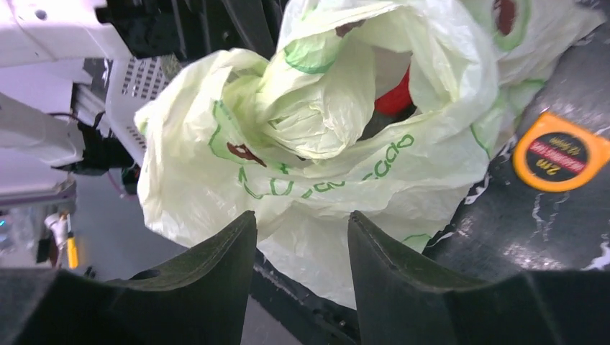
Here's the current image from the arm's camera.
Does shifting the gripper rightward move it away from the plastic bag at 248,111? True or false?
true
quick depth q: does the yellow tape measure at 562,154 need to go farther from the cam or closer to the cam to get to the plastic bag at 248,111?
closer
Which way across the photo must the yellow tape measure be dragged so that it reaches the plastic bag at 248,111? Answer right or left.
left
